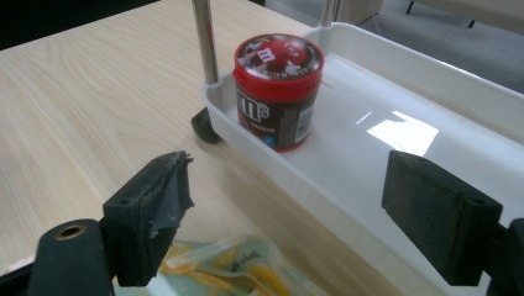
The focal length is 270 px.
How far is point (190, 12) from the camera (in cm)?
49.0
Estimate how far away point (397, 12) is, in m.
1.900
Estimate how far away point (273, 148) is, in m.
0.225
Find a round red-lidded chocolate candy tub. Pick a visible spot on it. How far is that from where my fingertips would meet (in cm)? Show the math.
Where the fingertips would meet: pixel (282, 163), depth ≈ 11.2 cm
Round red-lidded chocolate candy tub: pixel (278, 93), depth ≈ 18.1 cm
Ahead = object depth - fingertip depth = 18.1 - 11.2 = 6.9 cm
Right of the fingertips ≈ 0.3 cm
Down from the fingertips ≈ -4.3 cm
Total distance = √(ahead² + right² + down²) = √(6.9² + 0.3² + (-4.3)²) = 8.1 cm
